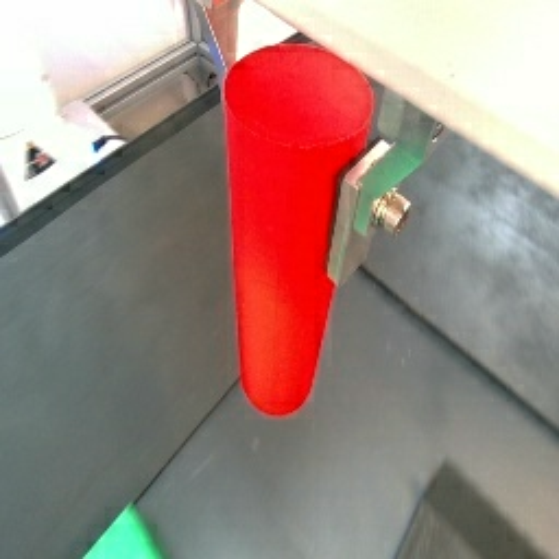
Prompt: What's the distance from my viewpoint to the point at [284, 488]? Reply in plain English.
Response: In this image, the depth of the point at [284, 488] is roughly 349mm.

Prompt: What's the distance from my viewpoint to the point at [293, 389]? Reply in plain English.
Response: In this image, the depth of the point at [293, 389] is roughly 210mm.

Prompt: What's the distance from my viewpoint to the point at [304, 488]? Reply in plain English.
Response: In this image, the depth of the point at [304, 488] is roughly 349mm.

Prompt: What's the distance from my viewpoint to the point at [429, 514]? Reply in plain English.
Response: In this image, the depth of the point at [429, 514] is roughly 331mm.

